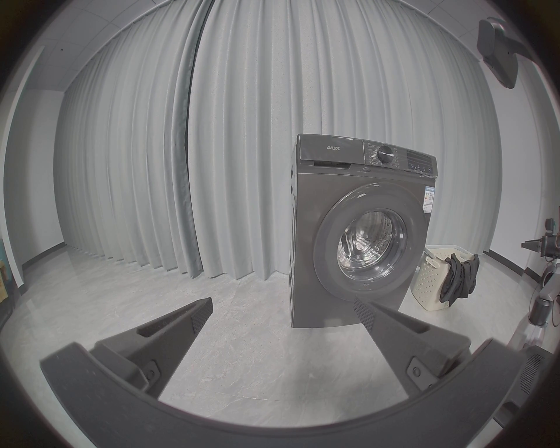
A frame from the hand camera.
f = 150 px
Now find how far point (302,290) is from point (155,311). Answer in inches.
Looks like 34.8 inches.
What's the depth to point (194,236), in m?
It's roughly 0.991 metres from the lens.
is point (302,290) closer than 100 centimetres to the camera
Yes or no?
yes
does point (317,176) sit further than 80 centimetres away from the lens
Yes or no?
no
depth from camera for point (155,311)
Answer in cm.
Looks like 67.2 centimetres.
